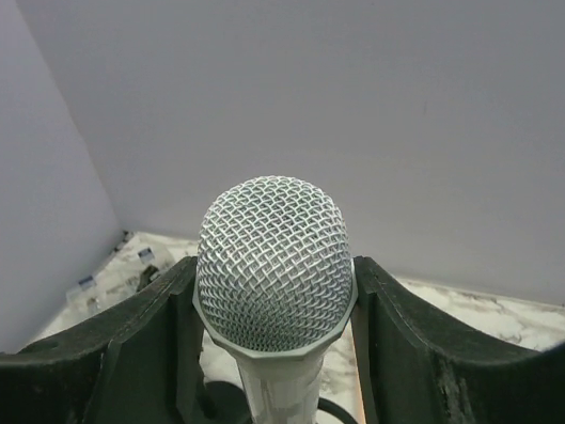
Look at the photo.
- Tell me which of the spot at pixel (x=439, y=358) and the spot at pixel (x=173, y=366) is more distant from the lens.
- The spot at pixel (x=173, y=366)
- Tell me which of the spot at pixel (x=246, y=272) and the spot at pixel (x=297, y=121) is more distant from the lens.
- The spot at pixel (x=297, y=121)
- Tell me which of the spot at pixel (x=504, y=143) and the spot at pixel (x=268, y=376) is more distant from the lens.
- The spot at pixel (x=504, y=143)
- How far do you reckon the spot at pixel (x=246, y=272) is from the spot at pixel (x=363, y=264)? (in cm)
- 3.9 cm
